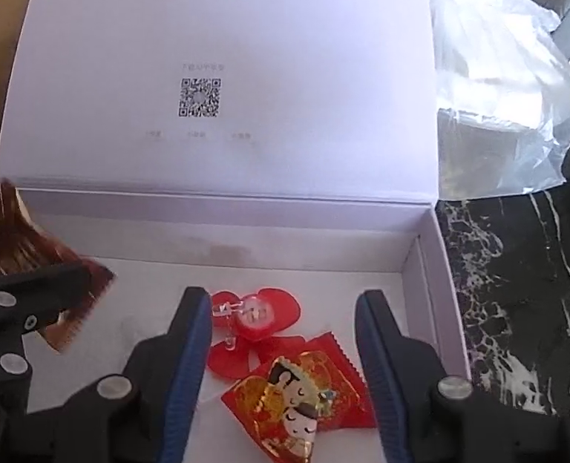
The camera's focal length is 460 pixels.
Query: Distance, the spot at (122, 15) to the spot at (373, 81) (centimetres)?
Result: 13.4 cm.
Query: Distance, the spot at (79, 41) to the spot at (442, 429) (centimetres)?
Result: 23.4 cm.
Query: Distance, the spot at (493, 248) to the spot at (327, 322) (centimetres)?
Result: 11.6 cm.
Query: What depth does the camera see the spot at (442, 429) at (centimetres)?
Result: 7.4 cm.
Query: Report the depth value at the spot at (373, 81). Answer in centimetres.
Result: 20.3 cm.
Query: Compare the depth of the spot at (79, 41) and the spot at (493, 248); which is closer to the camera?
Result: The spot at (79, 41).
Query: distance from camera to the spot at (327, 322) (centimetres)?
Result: 22.8 cm.
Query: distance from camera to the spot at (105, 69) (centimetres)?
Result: 20.6 cm.
